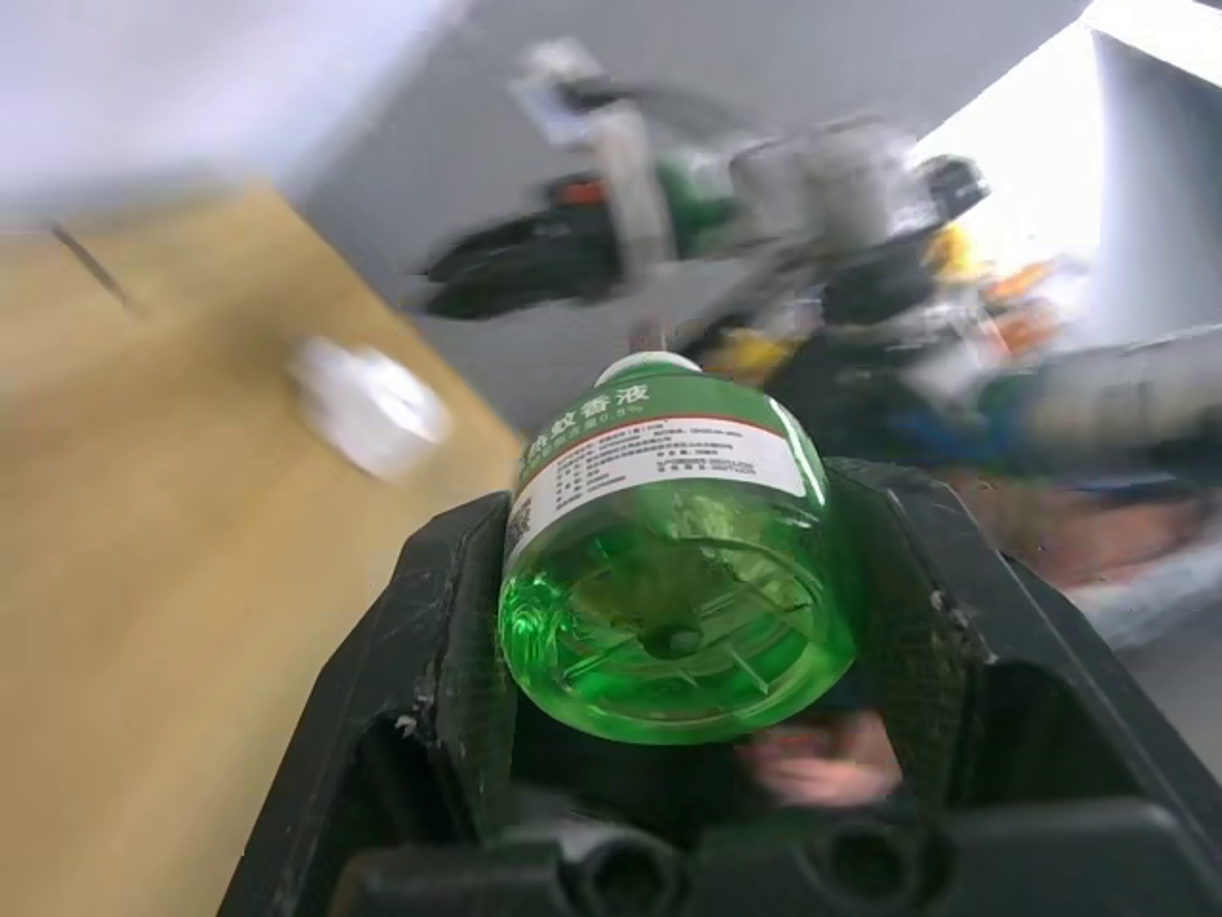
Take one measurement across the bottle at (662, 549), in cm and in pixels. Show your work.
Physical size ~ 3.7 cm
Endpoints: (505, 549), (839, 549)
Size in pixels = 839 - 505 = 334 px
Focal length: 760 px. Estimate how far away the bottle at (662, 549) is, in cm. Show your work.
Depth = focal length * physical size / size in pixels = 760 * 3.7 / 334 = 8.4 cm
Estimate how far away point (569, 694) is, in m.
0.094
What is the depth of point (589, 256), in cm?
37.7
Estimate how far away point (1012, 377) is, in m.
0.364
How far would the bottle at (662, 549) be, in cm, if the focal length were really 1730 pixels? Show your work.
Depth = focal length * physical size / size in pixels = 1730 * 3.7 / 334 = 19.2 cm
